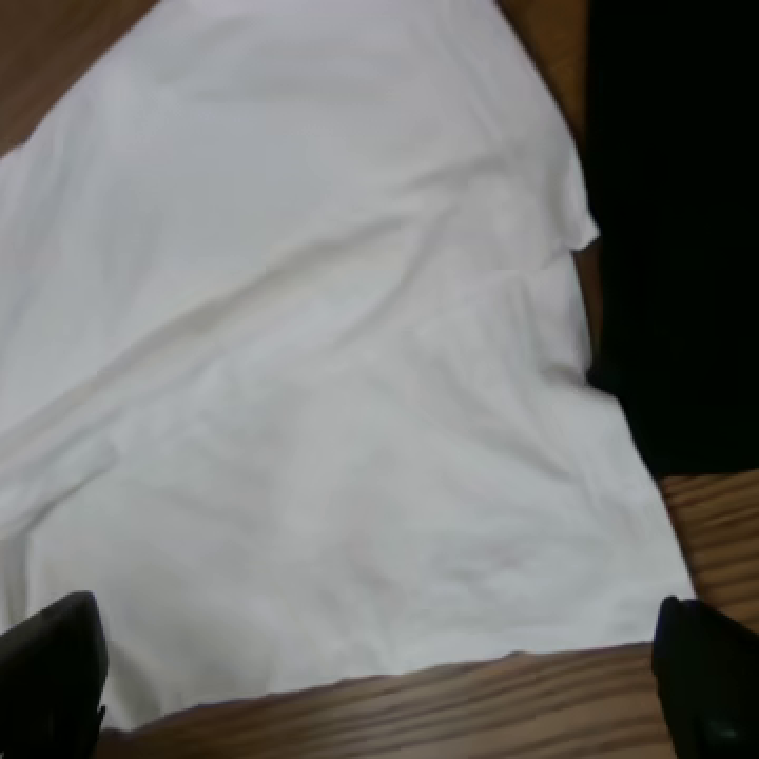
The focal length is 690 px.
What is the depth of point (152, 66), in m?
0.303
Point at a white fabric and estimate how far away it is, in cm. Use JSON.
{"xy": [192, 391], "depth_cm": 33.1}
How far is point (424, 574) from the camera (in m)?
0.307
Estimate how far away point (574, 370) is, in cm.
26.8
